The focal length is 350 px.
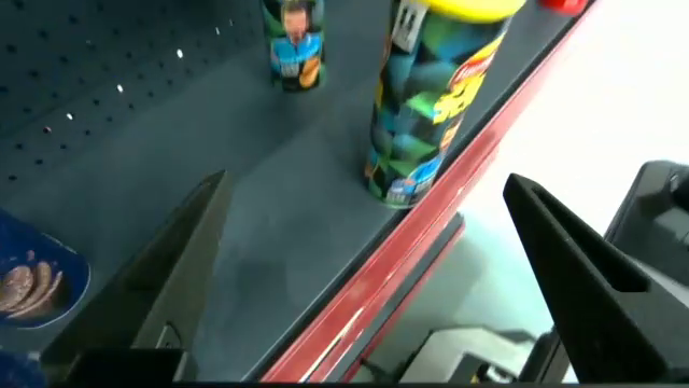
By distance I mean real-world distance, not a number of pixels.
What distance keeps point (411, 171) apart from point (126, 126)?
311 mm

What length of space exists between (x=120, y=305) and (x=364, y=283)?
257 millimetres

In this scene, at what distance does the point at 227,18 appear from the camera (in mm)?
416

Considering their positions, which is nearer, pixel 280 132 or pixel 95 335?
pixel 95 335

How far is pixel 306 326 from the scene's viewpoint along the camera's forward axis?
287mm

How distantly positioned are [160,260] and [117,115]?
1.183 feet

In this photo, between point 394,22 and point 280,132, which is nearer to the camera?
point 394,22

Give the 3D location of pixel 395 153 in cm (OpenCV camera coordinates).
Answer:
(4.2, -3.7, 28.1)

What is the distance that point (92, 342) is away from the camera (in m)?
0.067

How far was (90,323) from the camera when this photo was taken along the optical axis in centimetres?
7.1

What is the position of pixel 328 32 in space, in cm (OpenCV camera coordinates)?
(-1.7, -22.5, 47.5)

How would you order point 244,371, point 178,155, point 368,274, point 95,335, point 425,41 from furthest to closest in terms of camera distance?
point 178,155, point 368,274, point 244,371, point 425,41, point 95,335

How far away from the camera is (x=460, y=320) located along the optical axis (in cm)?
116.1

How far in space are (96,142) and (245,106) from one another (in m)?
0.158

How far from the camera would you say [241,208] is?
0.338m

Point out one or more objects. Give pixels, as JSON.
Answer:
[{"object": "yellow lid", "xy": [474, 9]}]

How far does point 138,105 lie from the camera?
38.5cm

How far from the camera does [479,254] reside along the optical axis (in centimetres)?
127.5
